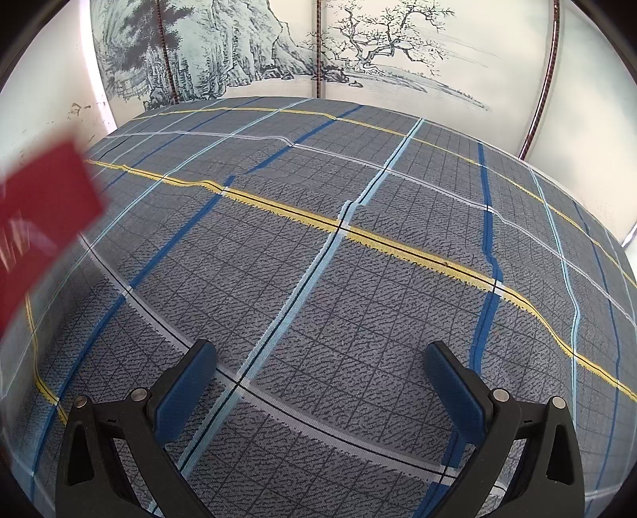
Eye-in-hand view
### Judging by depth only, is the point at (446,245) nearer to the viewer than the point at (484,103)?
Yep.

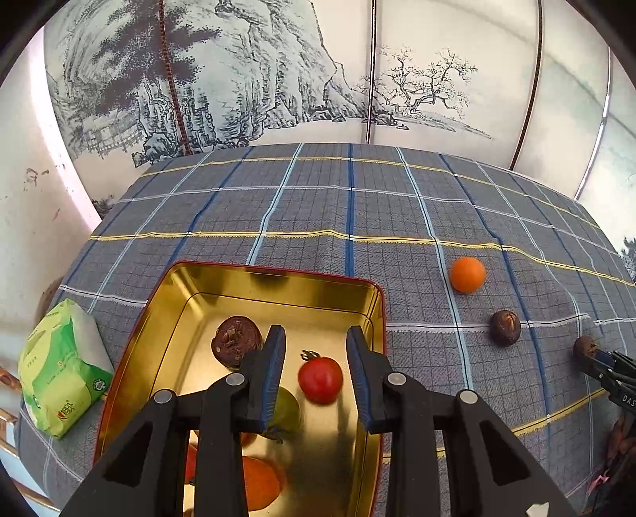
### Judging by depth only, is the point at (293,360) nearer to the viewer than the point at (211,105)?
Yep.

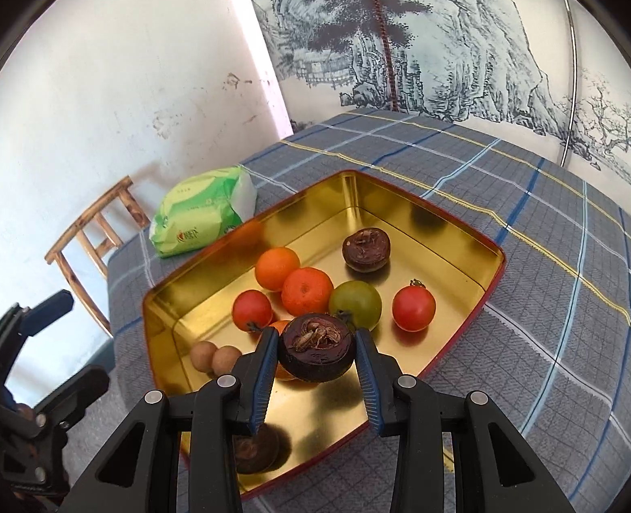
### Judging by depth only, is the point at (389,411) nearer to the viewer than the point at (283,129)?
Yep.

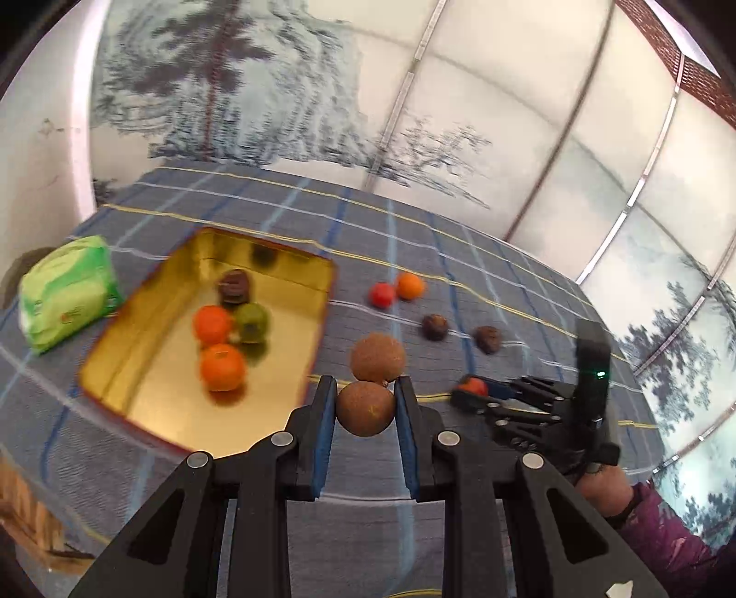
### Judging by depth only, is the point at (561,312) nearer to the viewer than the point at (286,218)?
Nope.

